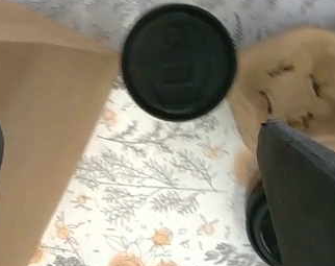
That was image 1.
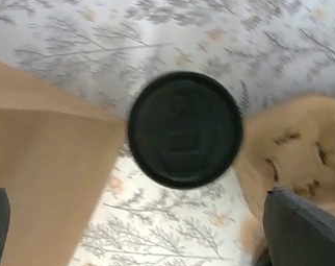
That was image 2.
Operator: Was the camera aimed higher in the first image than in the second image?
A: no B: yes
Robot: A
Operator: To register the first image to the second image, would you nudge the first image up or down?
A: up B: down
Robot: B
